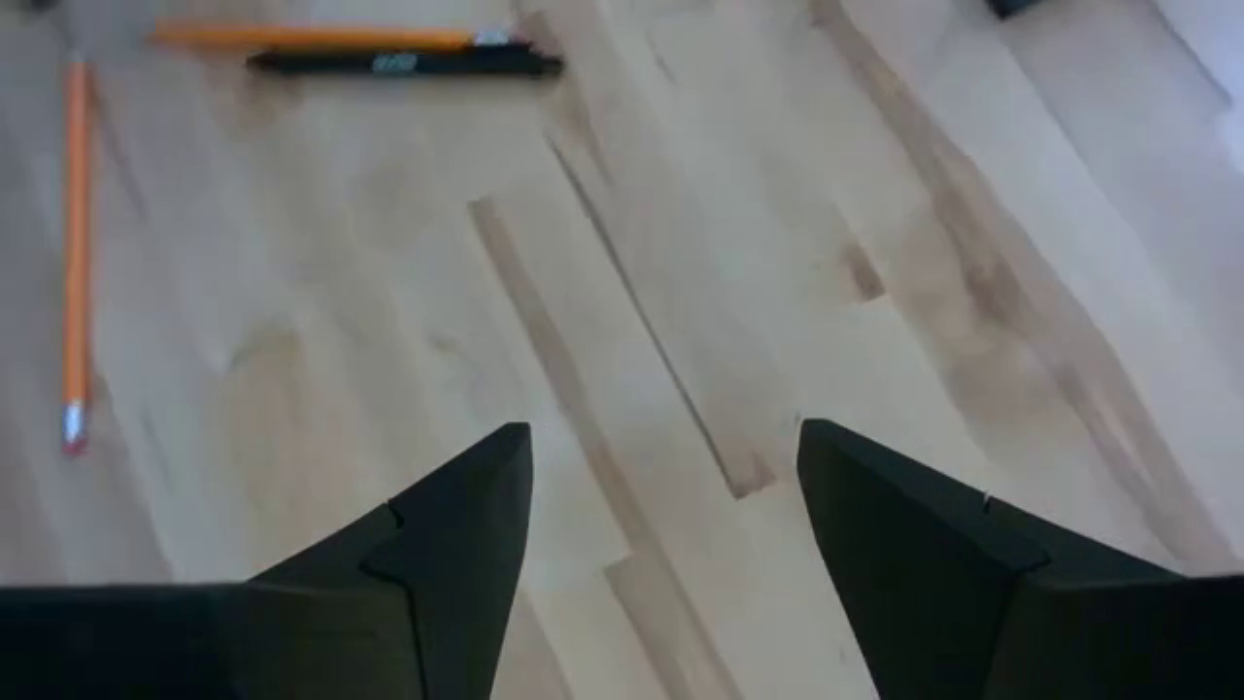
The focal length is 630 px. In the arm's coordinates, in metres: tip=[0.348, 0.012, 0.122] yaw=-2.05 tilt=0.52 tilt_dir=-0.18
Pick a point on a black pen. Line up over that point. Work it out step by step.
Black pen: pixel (399, 63)
Where the gripper would land: (704, 443)
Gap right in the picture: about -0.125 m
Gap up in the picture: about 0.159 m
Picture right, in the arm's axes = (cos(yaw), sin(yaw)) = (cos(-2.05), sin(-2.05)) = (-0.461, -0.887)
Picture up, in the arm's axes = (-sin(yaw), cos(yaw)) = (0.887, -0.461)
Move = gap right * picture right + gap up * picture up = -0.125 * (-0.461, -0.887) + 0.159 * (0.887, -0.461) = (0.199, 0.038) m
New position = tip + move = (0.348, 0.012) + (0.199, 0.038) = (0.547, 0.050) m
Length of the move = sqrt(0.199^2 + 0.038^2) = 0.203 m
Lined up to begin with (within 0.02 m)? 0.203 >= 0.02, so no
